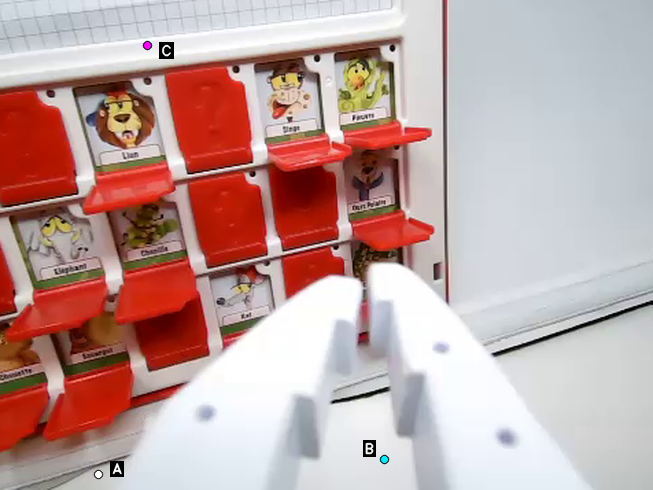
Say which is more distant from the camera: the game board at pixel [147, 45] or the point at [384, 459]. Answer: The point at [384, 459].
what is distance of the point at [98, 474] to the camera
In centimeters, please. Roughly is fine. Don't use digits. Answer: Twenty-one centimetres.
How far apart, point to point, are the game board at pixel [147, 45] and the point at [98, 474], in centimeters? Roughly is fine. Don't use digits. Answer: Eighteen centimetres.
